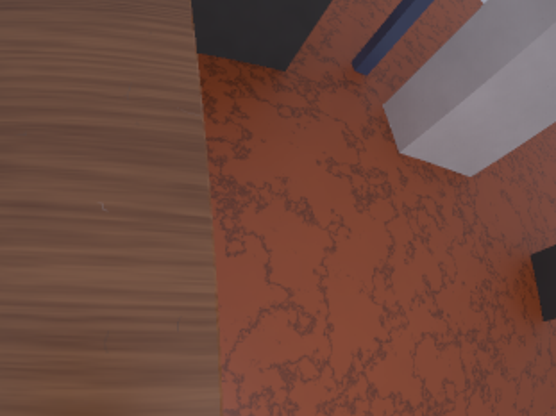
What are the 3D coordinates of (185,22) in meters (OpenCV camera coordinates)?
(-0.051, -0.120, 0.230)

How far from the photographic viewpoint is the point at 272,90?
4.553 ft

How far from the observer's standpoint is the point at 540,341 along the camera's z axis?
166.3 centimetres

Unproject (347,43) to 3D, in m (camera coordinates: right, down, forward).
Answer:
(0.373, -0.795, 1.815)

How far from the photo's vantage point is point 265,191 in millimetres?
1161

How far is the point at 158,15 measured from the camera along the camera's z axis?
22.3 cm

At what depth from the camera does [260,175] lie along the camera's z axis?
3.866 ft

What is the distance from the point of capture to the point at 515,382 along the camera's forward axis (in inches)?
56.54

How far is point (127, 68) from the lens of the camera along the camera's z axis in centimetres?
19.2

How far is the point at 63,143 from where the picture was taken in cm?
15.6

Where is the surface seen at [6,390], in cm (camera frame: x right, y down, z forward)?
(-9.4, 6.3, 10.3)

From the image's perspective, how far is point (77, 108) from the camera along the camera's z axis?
0.168m
